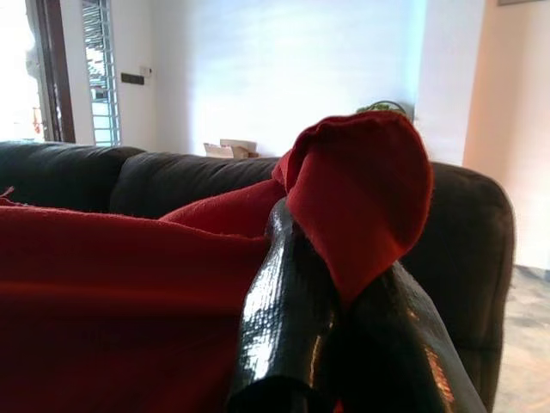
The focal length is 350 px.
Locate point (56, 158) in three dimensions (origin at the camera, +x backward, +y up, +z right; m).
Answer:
(-0.831, 0.105, -0.525)

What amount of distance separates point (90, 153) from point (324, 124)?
0.880 meters

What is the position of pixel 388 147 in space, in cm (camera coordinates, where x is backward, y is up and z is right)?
(-6.2, 1.0, 2.0)

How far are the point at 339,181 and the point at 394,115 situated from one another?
0.015 metres

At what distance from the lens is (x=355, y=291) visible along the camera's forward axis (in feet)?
0.191

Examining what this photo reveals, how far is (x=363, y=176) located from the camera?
0.209 feet

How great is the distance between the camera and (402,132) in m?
0.061

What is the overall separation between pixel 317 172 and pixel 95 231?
61mm

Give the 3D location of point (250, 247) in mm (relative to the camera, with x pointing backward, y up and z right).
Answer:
(-92, -12, -6)

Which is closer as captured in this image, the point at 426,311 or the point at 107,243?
the point at 426,311

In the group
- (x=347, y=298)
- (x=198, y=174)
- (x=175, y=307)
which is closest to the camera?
(x=347, y=298)

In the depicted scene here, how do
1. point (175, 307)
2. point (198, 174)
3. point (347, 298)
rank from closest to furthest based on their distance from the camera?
point (347, 298) < point (175, 307) < point (198, 174)

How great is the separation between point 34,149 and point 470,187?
37.67 inches

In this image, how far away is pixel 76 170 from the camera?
2.634 ft

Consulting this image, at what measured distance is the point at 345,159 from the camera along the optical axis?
0.065 meters

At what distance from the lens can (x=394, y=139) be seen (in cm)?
6.2

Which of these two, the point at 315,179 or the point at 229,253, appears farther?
the point at 229,253

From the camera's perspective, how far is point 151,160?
745 mm

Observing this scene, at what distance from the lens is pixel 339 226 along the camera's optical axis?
6.1 centimetres

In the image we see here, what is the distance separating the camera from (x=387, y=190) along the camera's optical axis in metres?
0.063

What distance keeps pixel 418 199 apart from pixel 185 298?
0.058m

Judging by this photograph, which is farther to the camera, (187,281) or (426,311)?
(187,281)
